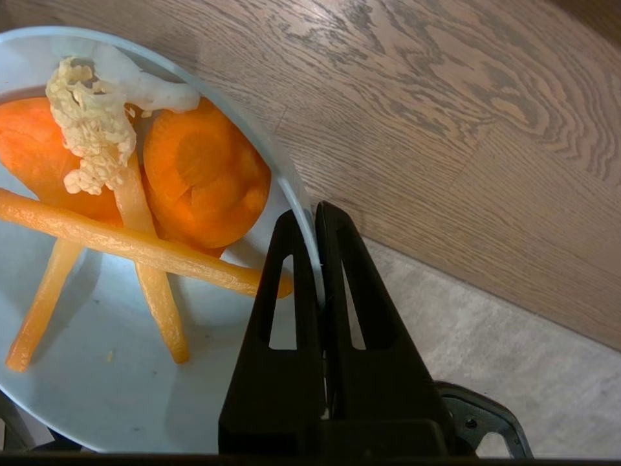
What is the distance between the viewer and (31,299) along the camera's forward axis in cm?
13.1

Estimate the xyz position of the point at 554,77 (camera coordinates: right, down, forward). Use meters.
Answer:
(0.368, -0.236, 0.656)

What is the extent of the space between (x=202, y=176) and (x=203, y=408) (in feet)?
0.258

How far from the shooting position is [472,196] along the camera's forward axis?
0.743 meters

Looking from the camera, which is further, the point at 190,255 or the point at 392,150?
the point at 392,150

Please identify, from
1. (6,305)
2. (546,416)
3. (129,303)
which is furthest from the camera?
(546,416)

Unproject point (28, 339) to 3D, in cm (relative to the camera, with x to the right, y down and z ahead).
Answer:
(-8.7, 3.3, 12.1)

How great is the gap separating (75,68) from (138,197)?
35 millimetres

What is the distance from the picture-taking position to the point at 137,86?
9.5 cm

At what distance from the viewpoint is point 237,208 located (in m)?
0.117

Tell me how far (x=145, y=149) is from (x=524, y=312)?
933 mm

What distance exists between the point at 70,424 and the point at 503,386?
1.051 metres

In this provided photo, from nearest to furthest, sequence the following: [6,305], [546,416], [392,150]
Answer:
[6,305] → [392,150] → [546,416]

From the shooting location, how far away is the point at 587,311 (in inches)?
35.36

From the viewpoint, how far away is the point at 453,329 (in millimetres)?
891

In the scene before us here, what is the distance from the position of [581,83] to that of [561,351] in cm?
58.4

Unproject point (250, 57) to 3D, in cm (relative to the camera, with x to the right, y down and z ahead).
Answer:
(-8.8, -25.3, 59.7)

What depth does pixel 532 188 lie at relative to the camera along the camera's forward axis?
2.449 feet

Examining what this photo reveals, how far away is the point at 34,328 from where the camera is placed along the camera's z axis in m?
0.121

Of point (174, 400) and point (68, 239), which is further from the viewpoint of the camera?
point (174, 400)

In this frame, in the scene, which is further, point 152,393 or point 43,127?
point 152,393

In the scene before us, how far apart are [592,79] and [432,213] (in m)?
0.307

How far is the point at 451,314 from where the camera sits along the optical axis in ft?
2.856
